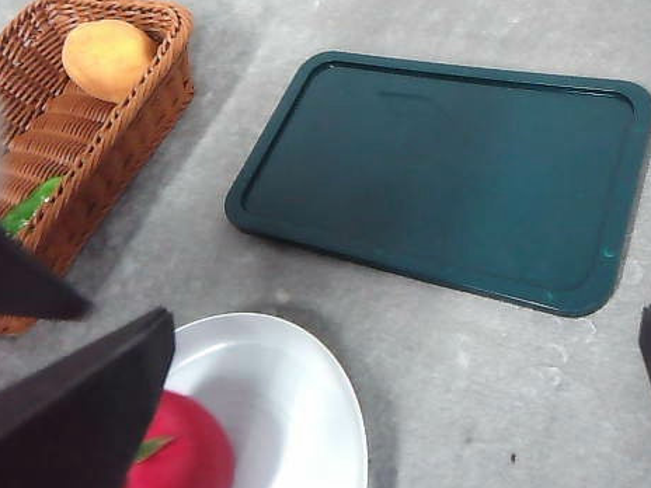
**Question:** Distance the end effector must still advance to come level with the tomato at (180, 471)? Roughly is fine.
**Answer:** 5 in along the approach axis.

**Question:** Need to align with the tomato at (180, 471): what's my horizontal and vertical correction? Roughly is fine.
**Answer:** 4 in left and 7 in down.

